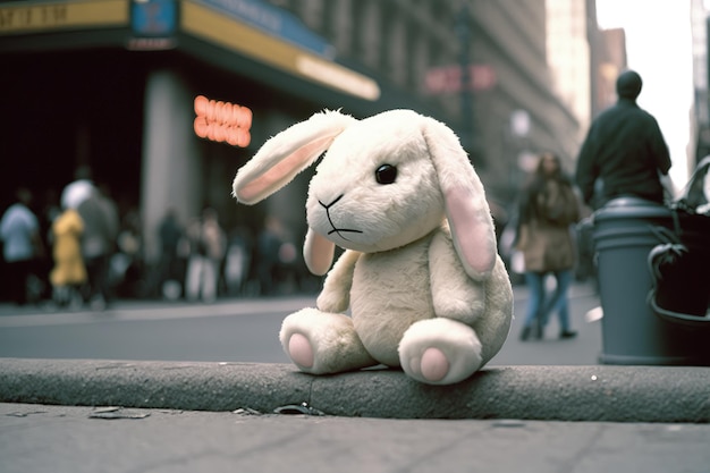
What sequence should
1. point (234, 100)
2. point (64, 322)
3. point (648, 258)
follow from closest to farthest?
1. point (648, 258)
2. point (64, 322)
3. point (234, 100)

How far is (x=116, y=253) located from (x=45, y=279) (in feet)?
6.63

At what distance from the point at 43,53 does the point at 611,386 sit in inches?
777

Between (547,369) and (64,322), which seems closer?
(547,369)

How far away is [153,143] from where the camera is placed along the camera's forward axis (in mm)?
21031

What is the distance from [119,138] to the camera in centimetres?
2222

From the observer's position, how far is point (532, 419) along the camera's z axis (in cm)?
369

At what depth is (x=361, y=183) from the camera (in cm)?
375

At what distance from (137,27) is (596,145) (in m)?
14.9

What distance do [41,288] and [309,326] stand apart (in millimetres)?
14465

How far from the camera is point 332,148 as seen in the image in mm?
3986

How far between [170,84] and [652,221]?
16.8 metres

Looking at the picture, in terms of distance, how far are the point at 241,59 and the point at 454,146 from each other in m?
18.6

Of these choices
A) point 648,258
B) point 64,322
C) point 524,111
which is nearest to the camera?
point 648,258

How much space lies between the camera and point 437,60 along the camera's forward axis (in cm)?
4300

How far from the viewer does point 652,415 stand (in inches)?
141

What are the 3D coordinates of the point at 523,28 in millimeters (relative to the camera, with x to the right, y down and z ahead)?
(12565, -15484, 70750)

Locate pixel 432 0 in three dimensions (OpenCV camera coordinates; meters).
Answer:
(3.47, -10.54, 42.38)

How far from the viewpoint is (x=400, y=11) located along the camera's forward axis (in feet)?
123

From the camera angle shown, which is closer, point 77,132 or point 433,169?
point 433,169

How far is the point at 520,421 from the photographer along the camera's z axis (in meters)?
3.67

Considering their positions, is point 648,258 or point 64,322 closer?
point 648,258

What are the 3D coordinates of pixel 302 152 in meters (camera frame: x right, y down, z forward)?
(-0.23, -0.37, 4.16)
